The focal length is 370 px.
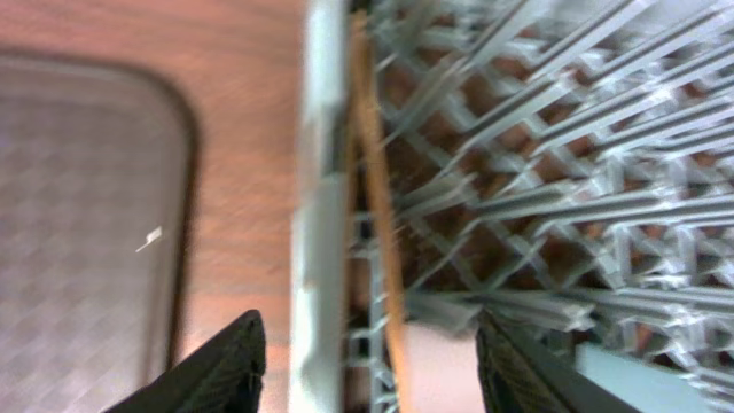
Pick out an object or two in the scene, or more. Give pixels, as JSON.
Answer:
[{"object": "chopstick", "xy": [379, 230]}]

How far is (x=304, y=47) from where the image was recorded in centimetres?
24.7

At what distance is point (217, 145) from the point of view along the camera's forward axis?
22.6cm

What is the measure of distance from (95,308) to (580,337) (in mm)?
283

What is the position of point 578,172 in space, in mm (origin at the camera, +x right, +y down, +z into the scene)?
(147, -22, 252)

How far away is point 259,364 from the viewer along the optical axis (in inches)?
3.59

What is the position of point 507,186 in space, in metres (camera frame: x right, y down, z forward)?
(0.093, -0.012, 0.241)

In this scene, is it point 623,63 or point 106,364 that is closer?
point 106,364

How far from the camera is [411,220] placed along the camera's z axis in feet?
0.747

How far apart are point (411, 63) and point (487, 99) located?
58mm

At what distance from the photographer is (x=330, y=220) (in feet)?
0.443

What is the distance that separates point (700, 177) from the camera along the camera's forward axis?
268 millimetres

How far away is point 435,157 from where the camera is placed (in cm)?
24.3

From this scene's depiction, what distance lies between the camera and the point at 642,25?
10.25 inches

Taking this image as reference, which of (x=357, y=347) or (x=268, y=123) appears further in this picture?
(x=268, y=123)

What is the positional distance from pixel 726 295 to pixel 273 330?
247 mm

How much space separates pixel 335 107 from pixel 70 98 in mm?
171

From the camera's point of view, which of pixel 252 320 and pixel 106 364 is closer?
pixel 252 320
